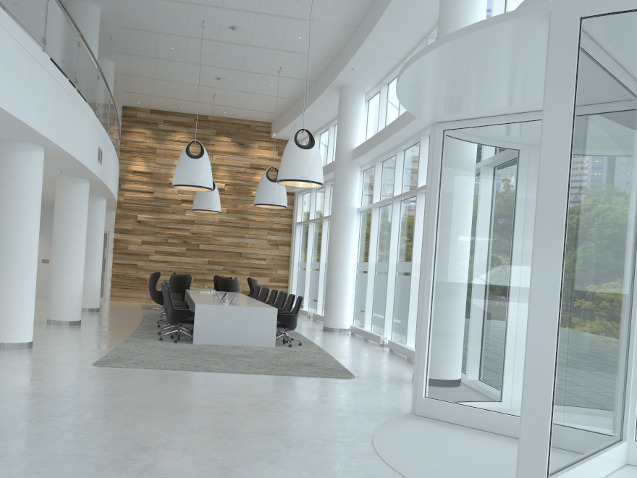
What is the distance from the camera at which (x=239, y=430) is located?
563cm

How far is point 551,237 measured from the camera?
3.83 meters

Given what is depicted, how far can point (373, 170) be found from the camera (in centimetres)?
1626

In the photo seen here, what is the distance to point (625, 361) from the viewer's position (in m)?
3.57

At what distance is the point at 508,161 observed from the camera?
251 inches

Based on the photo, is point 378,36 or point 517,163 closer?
point 517,163

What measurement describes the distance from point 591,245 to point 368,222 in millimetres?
12604

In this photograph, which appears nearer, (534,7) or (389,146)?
(534,7)

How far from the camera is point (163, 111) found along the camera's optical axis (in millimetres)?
22631

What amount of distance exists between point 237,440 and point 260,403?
1542 millimetres

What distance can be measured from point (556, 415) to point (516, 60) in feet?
8.61

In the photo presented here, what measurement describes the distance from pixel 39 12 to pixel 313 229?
13.5 m

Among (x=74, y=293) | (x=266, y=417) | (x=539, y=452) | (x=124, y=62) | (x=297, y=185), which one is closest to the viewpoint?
(x=539, y=452)

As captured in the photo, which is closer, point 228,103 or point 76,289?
point 76,289

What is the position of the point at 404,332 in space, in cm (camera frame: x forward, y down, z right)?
(1293, 189, 174)

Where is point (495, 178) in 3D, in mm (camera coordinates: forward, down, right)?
(6439, -599, 1763)

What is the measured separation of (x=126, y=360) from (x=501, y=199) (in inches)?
226

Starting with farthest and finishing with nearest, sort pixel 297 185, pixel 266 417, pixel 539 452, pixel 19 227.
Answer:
pixel 297 185
pixel 19 227
pixel 266 417
pixel 539 452

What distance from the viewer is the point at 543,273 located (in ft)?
12.6

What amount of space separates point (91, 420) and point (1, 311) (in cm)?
466

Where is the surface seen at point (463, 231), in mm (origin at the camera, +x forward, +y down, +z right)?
(6618, -76, 1494)

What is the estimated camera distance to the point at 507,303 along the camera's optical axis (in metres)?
6.22

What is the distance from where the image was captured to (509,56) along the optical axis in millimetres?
4785
